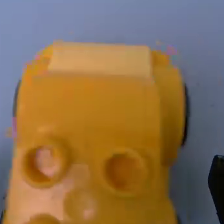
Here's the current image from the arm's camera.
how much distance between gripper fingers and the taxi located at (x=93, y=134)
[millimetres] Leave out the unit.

33

